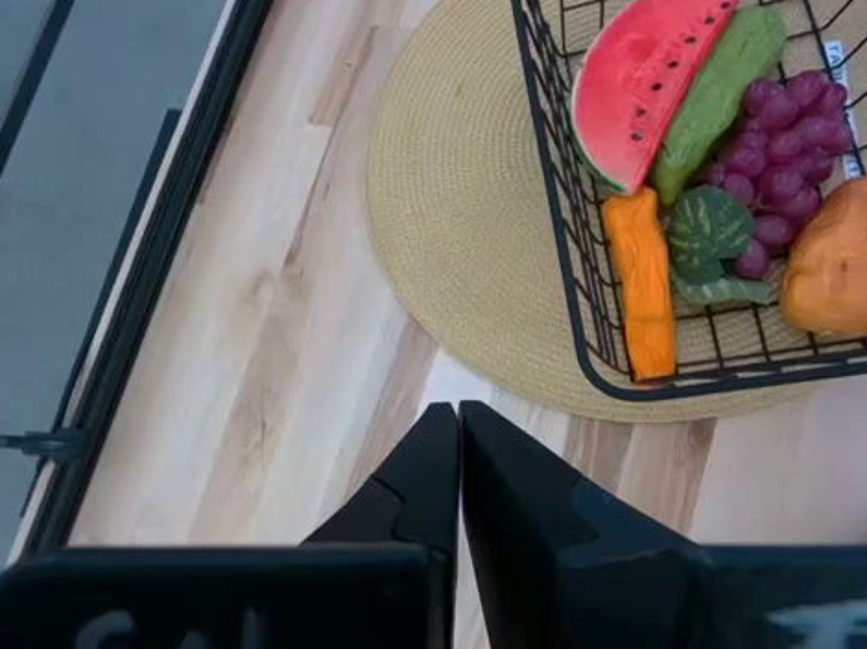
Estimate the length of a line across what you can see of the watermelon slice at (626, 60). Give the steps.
Actual size ≈ 6.4 cm
Opposite edges: (594, 43), (685, 92)
Size in the image = √((685 - 594)² + (92 - 43)²) = 103 px
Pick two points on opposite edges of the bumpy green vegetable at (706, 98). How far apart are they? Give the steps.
Actual size ≈ 3.0 cm
Opposite edges: (690, 89), (735, 117)
Size in the image = √((735 - 690)² + (117 - 89)²) = 53 px
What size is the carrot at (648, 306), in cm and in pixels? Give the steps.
Actual size ≈ 10.6 cm
Opposite edges: (628, 197), (661, 374)
Size in the image = √((661 - 628)² + (374 - 197)²) = 180 px
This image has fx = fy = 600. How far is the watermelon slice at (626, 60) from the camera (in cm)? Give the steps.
Distance from the camera = focal length × actual size / size in the image = 600 × 6.4 / 103 = 37.3 cm
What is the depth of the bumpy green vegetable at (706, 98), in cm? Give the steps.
Distance from the camera = focal length × actual size / size in the image = 600 × 3.0 / 53 = 34.0 cm
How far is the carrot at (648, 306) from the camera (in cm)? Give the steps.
Distance from the camera = focal length × actual size / size in the image = 600 × 10.6 / 180 = 35.3 cm
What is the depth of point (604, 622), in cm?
4.7
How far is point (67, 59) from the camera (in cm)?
180.5
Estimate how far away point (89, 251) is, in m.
1.631
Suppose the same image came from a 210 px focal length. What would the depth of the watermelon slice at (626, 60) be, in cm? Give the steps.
Distance from the camera = focal length × actual size / size in the image = 210 × 6.4 / 103 = 13.0 cm
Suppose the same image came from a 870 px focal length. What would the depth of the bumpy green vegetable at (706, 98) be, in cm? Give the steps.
Distance from the camera = focal length × actual size / size in the image = 870 × 3.0 / 53 = 49.2 cm
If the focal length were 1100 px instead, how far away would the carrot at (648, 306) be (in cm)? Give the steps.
Distance from the camera = focal length × actual size / size in the image = 1100 × 10.6 / 180 = 64.8 cm
